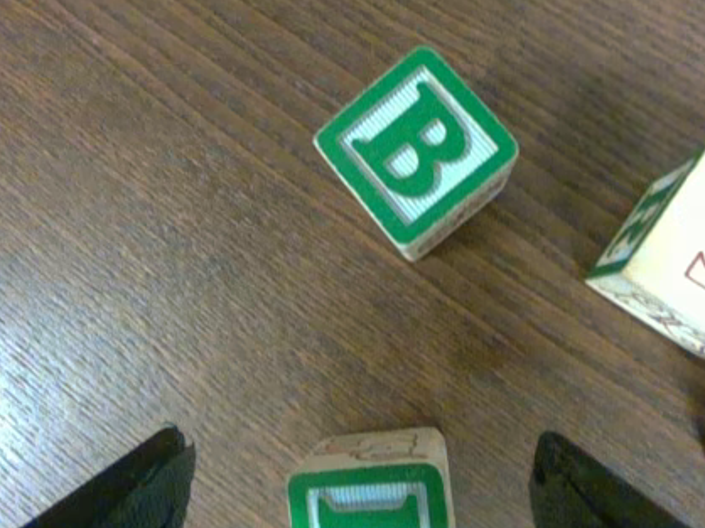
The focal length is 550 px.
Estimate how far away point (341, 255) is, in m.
0.14
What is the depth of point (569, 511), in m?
0.08
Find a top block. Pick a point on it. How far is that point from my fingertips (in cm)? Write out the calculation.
Where the fingertips would meet: pixel (356, 458), depth ≈ 9.5 cm
Top block: pixel (417, 144), depth ≈ 10.8 cm
Forward = object depth − fingertip depth = 10.8 − 9.5 = 1.3 cm
Right of the fingertips ≈ 1.2 cm
Down from the fingertips ≈ -5.7 cm
Straight-line distance = √(forward² + right² + down²) = √(1.3² + 1.2² + (-5.7)²) = 6.0 cm
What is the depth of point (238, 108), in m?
0.15
